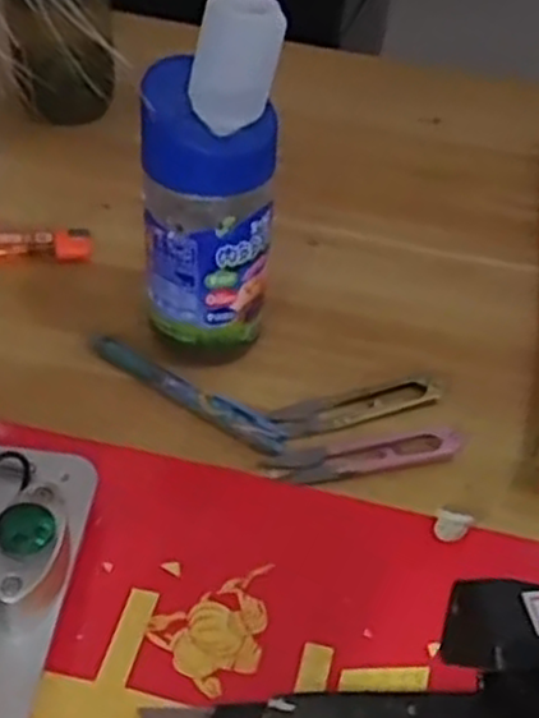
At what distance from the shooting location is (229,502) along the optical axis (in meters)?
0.446

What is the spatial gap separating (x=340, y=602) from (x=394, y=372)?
6.07 inches

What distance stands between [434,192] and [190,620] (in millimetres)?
373

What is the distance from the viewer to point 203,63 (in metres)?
0.421

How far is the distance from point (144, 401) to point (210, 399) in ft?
0.113

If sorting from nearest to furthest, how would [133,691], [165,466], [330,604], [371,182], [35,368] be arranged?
[133,691] < [330,604] < [165,466] < [35,368] < [371,182]

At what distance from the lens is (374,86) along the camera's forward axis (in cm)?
73.2

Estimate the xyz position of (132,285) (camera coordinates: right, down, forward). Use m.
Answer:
(-0.080, -0.042, 0.551)

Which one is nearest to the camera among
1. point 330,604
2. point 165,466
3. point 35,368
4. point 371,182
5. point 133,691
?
point 133,691

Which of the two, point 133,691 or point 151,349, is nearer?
point 133,691

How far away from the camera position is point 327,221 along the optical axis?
622 mm

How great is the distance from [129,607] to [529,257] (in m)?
0.352

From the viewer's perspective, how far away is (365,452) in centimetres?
47.4

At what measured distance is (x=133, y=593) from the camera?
0.405m

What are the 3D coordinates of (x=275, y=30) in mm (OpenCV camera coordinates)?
(3, -141, 416)

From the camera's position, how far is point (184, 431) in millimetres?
479

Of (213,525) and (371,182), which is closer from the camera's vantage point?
(213,525)

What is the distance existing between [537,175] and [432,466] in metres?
0.288

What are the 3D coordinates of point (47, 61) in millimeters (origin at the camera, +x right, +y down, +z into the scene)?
(-154, -205, 674)

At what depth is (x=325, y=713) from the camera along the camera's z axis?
360 mm

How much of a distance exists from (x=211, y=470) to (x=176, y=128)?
0.162m

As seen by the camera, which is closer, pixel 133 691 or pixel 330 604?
pixel 133 691

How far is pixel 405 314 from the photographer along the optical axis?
0.556 meters
